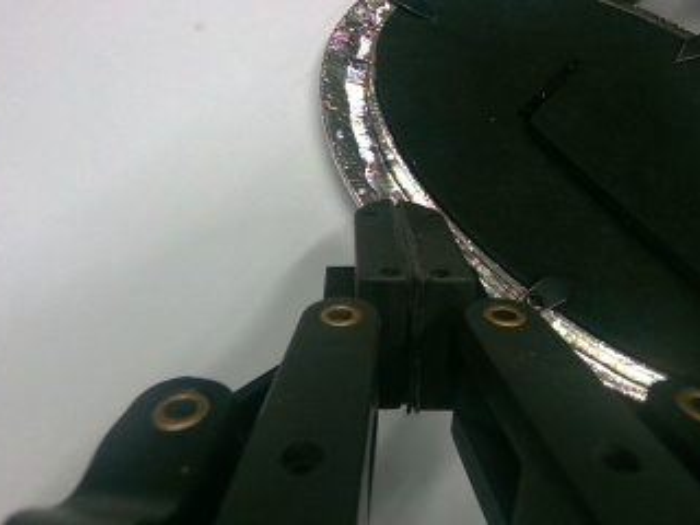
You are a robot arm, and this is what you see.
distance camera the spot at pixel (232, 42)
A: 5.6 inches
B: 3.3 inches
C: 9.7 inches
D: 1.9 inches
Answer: A
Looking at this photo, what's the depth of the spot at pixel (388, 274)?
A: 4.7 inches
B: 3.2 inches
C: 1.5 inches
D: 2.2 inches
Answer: B
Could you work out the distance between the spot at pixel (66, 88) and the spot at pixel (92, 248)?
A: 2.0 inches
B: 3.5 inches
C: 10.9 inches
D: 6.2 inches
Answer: A
